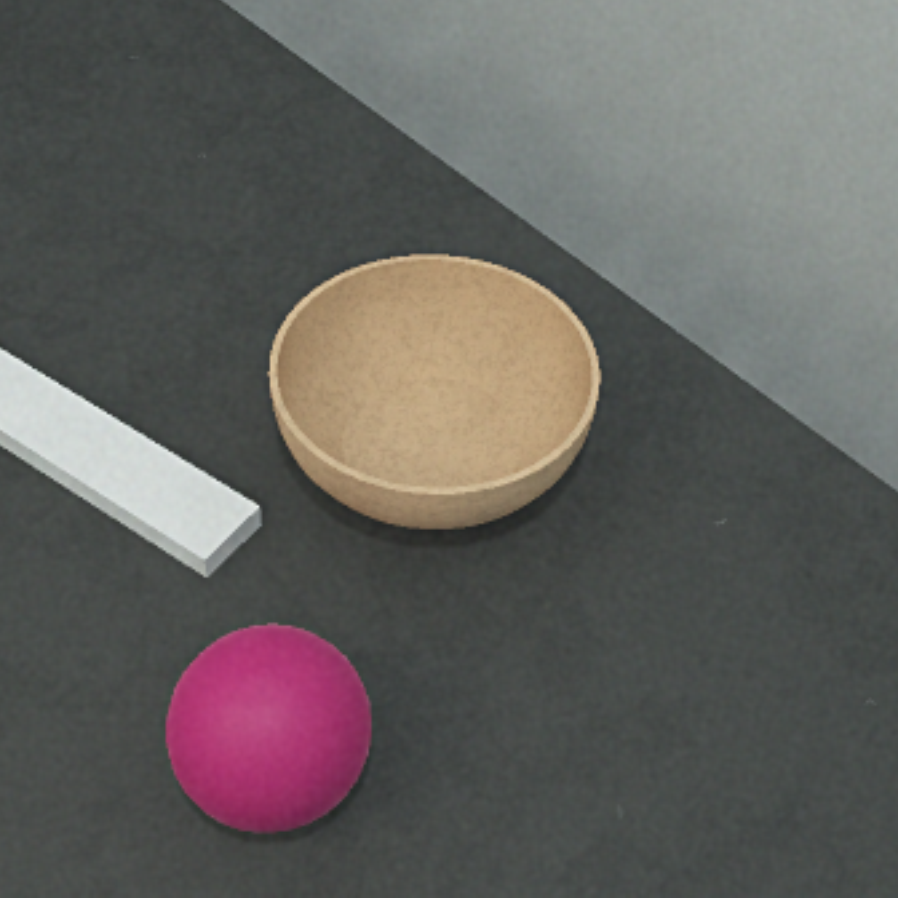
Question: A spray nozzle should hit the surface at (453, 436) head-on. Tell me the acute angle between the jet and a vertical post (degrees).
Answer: ~0°.

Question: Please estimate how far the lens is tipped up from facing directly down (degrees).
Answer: ~41°.

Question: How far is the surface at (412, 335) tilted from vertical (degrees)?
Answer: ~41°.

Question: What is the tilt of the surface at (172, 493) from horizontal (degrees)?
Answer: ~0°.

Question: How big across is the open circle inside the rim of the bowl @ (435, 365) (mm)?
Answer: ~104 mm.

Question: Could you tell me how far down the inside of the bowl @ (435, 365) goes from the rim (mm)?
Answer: ~39 mm.

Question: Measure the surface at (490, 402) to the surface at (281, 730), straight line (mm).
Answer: ~176 mm.

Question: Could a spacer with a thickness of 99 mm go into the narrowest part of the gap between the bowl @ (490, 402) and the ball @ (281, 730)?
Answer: Nope.

